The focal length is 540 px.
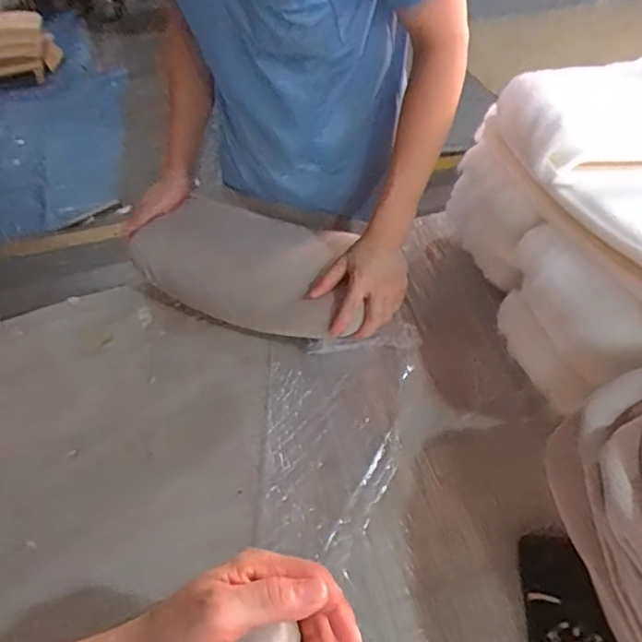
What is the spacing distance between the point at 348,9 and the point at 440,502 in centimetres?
58.6

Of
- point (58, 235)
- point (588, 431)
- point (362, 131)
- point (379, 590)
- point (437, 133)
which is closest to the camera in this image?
point (588, 431)

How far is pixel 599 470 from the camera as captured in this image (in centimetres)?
44.8

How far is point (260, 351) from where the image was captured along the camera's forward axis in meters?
0.768

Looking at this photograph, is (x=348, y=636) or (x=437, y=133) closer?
(x=348, y=636)

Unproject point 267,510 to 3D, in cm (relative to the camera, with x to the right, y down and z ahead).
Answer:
(-6.0, 21.0, 59.9)

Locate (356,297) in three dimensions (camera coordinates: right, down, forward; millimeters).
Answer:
(47, -31, 720)

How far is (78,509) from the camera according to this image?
0.623 m

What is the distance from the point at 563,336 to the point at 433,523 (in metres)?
0.254

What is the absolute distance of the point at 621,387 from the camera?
48.5 cm

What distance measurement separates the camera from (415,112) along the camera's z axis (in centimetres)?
72.6

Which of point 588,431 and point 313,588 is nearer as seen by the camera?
point 313,588

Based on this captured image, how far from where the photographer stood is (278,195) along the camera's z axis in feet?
2.910

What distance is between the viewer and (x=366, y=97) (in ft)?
2.484

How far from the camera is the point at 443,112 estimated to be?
70.9 centimetres

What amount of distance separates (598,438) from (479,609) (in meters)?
0.204

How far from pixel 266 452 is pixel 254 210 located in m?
0.443

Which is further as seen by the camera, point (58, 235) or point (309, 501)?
point (58, 235)

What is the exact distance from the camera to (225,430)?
684 mm

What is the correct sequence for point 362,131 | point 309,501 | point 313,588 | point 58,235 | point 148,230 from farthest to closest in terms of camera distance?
point 58,235, point 148,230, point 362,131, point 309,501, point 313,588

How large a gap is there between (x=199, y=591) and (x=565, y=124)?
609 millimetres

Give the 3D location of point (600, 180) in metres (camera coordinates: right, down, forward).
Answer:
(0.321, -0.161, 0.619)
